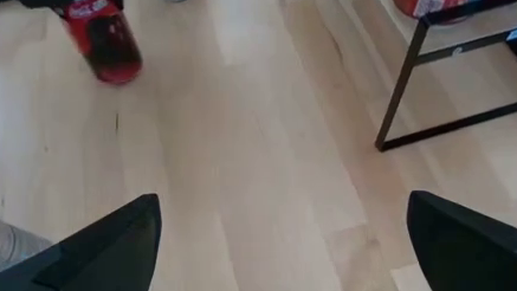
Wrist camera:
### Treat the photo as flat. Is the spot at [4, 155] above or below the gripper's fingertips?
above

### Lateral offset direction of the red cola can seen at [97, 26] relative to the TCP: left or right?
left

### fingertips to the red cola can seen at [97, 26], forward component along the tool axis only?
33.4 centimeters

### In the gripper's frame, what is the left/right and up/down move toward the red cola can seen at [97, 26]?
left by 17.0 centimeters, up by 3.7 centimeters

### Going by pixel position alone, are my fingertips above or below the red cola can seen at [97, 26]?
below

